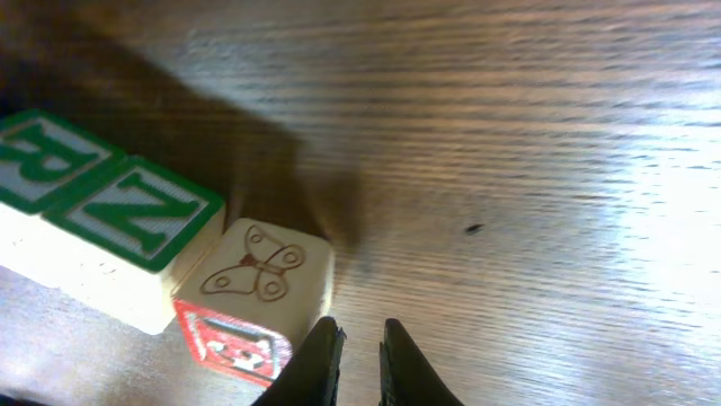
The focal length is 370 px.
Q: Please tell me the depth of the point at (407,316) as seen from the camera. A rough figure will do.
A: 11 centimetres
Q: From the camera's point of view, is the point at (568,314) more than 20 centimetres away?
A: no
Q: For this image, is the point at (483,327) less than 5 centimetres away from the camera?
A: no
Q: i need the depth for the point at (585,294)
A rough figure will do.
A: 9 centimetres
